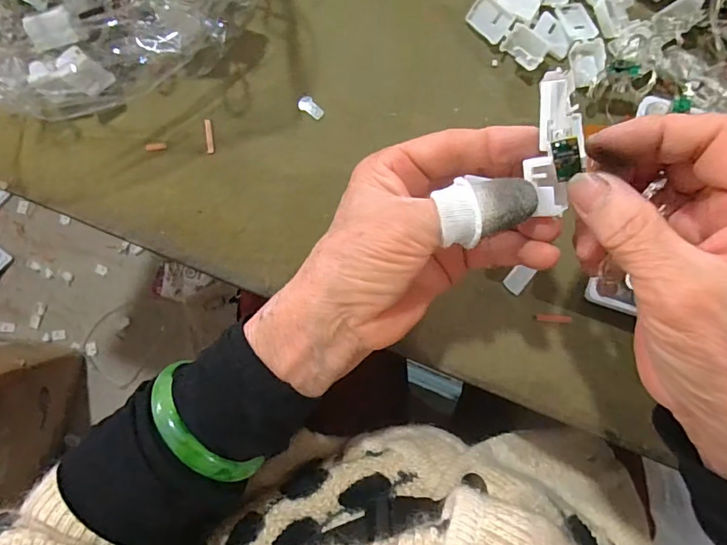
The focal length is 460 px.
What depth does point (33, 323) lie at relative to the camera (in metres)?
0.928

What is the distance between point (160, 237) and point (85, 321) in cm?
80.5

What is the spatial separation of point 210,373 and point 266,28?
0.708 feet

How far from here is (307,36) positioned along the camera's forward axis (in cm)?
29.3

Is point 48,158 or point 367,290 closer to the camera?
point 367,290

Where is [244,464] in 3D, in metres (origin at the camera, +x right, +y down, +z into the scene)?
(-0.062, 0.100, 0.244)

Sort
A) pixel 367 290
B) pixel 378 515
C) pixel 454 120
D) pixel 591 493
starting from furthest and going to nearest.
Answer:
pixel 591 493 > pixel 454 120 > pixel 378 515 > pixel 367 290

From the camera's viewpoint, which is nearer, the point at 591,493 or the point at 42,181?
the point at 42,181

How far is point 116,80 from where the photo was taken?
0.929ft

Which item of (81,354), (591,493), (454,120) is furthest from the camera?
(81,354)

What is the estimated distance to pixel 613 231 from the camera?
0.172m

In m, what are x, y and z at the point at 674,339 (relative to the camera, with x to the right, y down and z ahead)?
(0.106, 0.023, 0.158)

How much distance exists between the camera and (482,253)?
0.760 feet

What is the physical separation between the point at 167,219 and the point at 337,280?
0.458 feet

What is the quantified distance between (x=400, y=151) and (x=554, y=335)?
150 mm

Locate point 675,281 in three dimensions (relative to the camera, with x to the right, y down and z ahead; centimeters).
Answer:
(10.5, 0.3, 15.6)

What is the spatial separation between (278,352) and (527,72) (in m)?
0.228

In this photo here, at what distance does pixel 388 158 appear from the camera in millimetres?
218

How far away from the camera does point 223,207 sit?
0.925ft

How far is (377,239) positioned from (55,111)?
0.228 metres

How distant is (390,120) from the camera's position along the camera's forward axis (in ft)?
0.953

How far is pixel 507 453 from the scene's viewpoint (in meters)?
0.329
